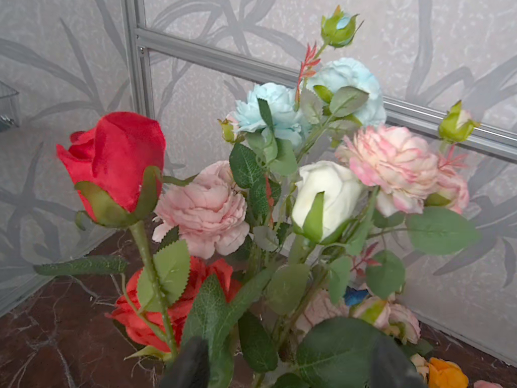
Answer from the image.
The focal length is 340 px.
Operator: Sweeping across the picture rightward, which of the red rose at x=108, y=157 or the blue rose at x=346, y=72 gets touched first?
Robot: the red rose
Operator: If the robot finishes with the blue rose at x=346, y=72 and moves on to the red rose at x=108, y=157, is its sideways motion in the image to the right or left?
Robot: left
Operator: Is the claim 'the red rose at x=108, y=157 is nearer the camera than the blue rose at x=346, y=72' true?
Robot: yes
